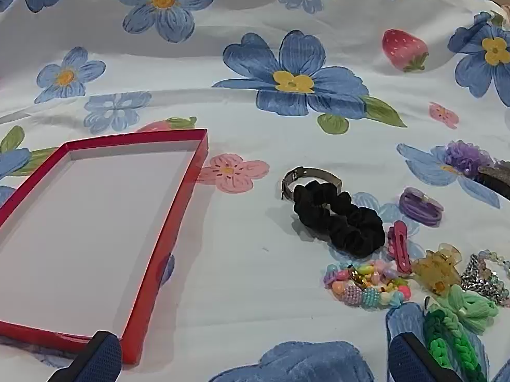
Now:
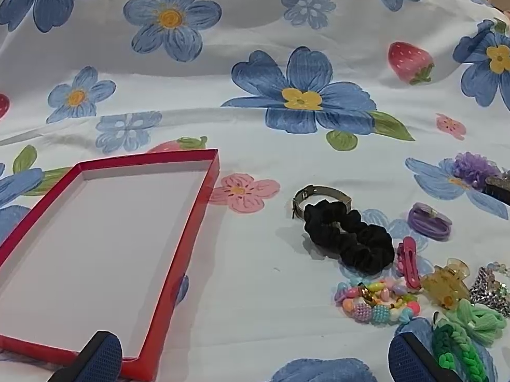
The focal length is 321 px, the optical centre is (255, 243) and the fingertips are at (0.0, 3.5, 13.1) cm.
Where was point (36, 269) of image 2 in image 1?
[20, 249]
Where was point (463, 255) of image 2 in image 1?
[455, 241]
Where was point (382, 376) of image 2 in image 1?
[373, 361]
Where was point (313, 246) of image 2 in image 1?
[302, 227]
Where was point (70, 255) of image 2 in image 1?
[55, 235]
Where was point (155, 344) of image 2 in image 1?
[139, 324]
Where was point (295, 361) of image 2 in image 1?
[283, 343]
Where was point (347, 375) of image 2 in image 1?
[337, 358]
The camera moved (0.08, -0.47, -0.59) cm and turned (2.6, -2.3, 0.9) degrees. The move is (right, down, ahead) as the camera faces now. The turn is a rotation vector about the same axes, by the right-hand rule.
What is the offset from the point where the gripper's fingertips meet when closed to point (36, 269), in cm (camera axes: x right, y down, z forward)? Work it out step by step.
In image 1: (20, 249)
Lens distortion: too large to triangulate
Depth ≈ 26.9 cm
Right of the camera ≈ -22.2 cm
Down from the camera ≈ 2.6 cm
Offset = (right, down, depth) - fingertips = (-22.2, 2.6, 26.9) - (0.0, 3.5, 13.1) = (-22.2, -0.9, 13.8) cm
If I closed now, would that point be between the fingertips? no
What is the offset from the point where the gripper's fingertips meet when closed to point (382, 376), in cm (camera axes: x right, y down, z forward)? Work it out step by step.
In image 1: (373, 361)
Lens distortion: too large to triangulate
Depth ≈ 16.7 cm
Right of the camera ≈ 7.5 cm
Down from the camera ≈ 7.8 cm
Offset = (right, down, depth) - fingertips = (7.5, 7.8, 16.7) - (0.0, 3.5, 13.1) = (7.5, 4.3, 3.6) cm
If I closed now, would that point be between the fingertips? no
